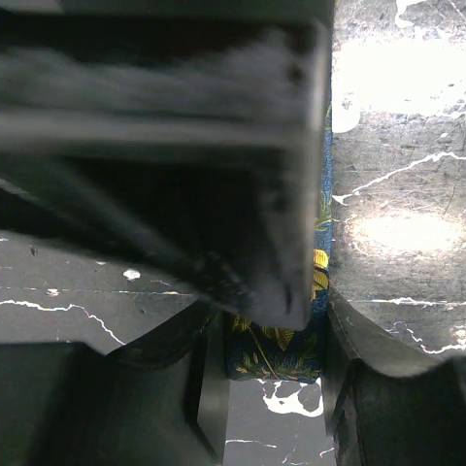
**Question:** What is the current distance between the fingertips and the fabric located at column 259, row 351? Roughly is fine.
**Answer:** Roughly 4 centimeters.

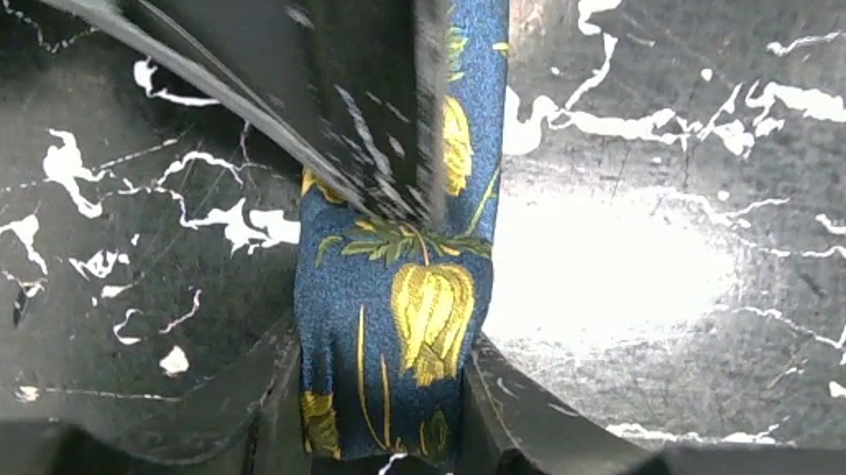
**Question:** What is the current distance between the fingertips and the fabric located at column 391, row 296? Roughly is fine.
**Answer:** Roughly 4 centimeters.

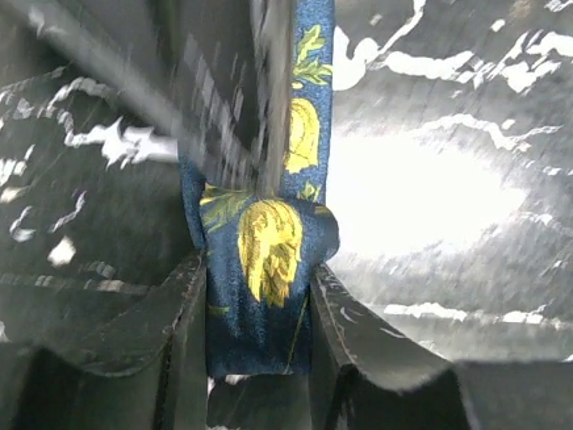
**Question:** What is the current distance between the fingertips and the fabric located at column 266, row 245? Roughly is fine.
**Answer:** Roughly 3 centimeters.

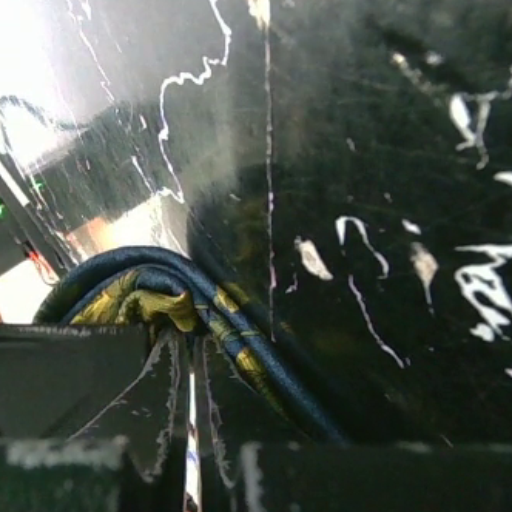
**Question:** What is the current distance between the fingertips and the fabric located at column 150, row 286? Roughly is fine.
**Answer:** Roughly 2 centimeters.

